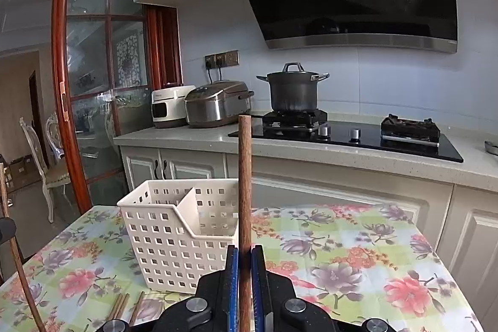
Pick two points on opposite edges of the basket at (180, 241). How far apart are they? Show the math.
Physical size ≈ 16.1 cm
Edge pixels: (177, 179), (179, 292)
Apparent size = √((179 − 177)² + (292 − 179)²) = 113 px
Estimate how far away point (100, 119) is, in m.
1.393
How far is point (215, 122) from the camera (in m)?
1.192
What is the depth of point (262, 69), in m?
1.323
